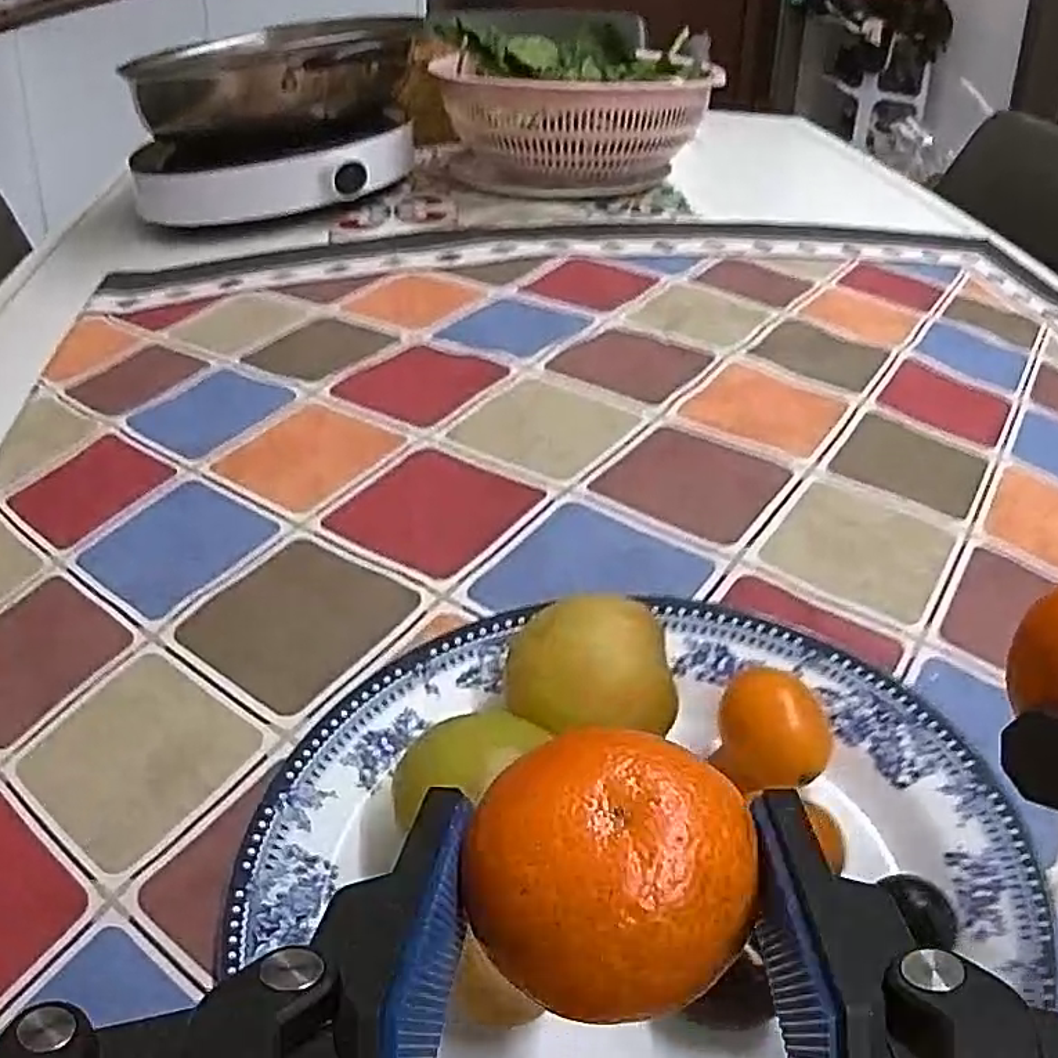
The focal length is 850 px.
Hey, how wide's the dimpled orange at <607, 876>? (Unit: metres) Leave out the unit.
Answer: 0.037
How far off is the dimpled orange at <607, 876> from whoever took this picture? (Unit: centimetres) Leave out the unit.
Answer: 9.4
